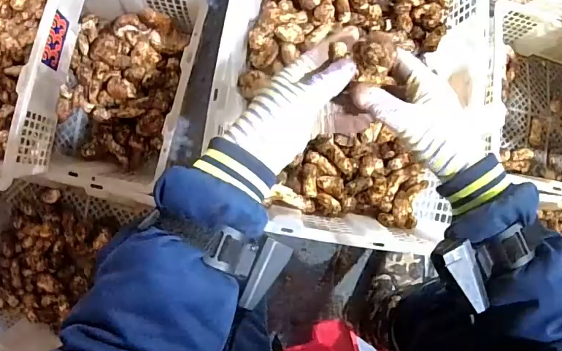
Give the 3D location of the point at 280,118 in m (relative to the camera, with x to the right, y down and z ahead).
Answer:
(0.000, -0.047, 0.369)

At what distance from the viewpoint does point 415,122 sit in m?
0.38

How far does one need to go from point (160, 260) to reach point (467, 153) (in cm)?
27.0

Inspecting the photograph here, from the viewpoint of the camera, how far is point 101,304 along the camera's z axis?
0.30m

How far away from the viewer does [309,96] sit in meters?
0.37

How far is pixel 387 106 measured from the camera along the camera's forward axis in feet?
1.26

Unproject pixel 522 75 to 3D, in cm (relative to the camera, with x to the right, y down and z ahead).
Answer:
(55.4, -24.1, 90.8)

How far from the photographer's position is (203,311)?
1.060 ft

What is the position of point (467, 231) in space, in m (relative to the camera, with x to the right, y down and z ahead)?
(0.161, 0.046, 0.358)

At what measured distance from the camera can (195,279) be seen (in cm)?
32.8

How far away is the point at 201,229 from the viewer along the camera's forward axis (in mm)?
342

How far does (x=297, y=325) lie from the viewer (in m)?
0.87

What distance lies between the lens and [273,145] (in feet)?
1.25
